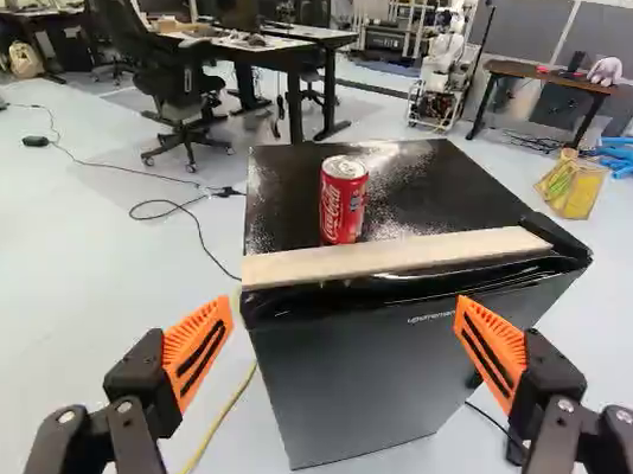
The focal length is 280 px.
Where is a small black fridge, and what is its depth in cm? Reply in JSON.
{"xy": [356, 385], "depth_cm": 48.7}
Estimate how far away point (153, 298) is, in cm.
121.6
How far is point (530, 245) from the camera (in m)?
0.405
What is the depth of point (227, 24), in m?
2.003
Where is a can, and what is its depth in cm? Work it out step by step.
Position in the image: (343, 200)
Endpoints: (341, 243), (345, 156)
Size in the image = √((345 − 341)² + (243 − 156)²) = 87 px
Real size ≈ 11.8 cm
Distance = focal length × real size ÷ size in the image = 280 × 11.8 ÷ 87 = 38.0 cm
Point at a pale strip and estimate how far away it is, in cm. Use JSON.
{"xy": [398, 256], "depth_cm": 38.0}
